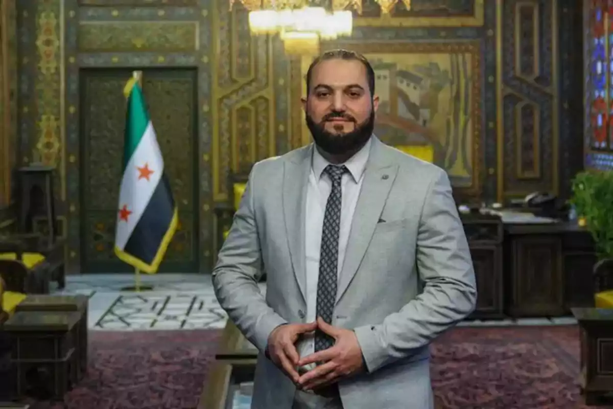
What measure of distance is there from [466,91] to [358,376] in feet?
25.1

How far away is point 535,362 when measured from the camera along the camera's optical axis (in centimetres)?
576

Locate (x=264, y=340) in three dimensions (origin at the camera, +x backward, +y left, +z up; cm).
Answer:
(-187, 9, -28)

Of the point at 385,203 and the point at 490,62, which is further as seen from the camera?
the point at 490,62

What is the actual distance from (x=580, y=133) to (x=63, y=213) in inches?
208

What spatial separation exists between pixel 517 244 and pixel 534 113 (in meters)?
2.66

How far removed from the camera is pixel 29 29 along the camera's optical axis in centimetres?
912

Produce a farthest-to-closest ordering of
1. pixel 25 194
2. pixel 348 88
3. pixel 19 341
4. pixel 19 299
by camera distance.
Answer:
pixel 25 194, pixel 19 299, pixel 19 341, pixel 348 88

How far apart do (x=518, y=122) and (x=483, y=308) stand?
2896mm

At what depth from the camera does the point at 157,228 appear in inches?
329

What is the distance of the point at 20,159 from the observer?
9148mm

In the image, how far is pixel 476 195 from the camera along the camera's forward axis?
30.4ft

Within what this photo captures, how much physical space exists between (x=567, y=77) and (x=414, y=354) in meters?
7.92

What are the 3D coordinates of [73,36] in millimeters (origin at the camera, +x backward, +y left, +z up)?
(-9180, 2337, 1691)

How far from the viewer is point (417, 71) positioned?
9227 millimetres

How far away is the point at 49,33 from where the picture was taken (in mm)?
9141

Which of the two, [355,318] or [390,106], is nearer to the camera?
[355,318]

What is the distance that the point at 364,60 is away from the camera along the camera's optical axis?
193 cm

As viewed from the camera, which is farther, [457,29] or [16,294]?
[457,29]

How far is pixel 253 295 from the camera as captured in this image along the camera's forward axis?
6.45 ft

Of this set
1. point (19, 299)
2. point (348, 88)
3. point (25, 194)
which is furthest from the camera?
point (25, 194)

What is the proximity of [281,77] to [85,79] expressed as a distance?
1998 millimetres

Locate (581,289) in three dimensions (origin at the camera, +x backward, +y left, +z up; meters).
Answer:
(-7.07, -2.13, -0.66)
